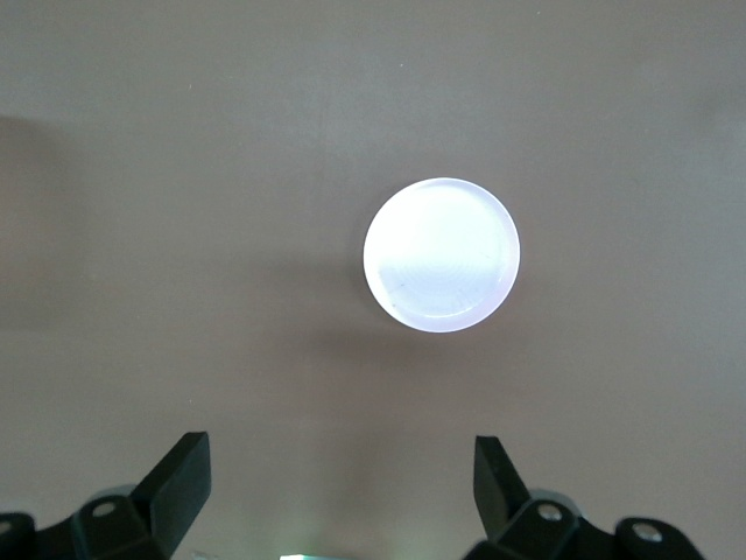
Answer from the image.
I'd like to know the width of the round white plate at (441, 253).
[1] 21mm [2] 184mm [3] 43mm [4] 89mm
2
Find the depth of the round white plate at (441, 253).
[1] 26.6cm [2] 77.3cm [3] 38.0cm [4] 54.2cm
4
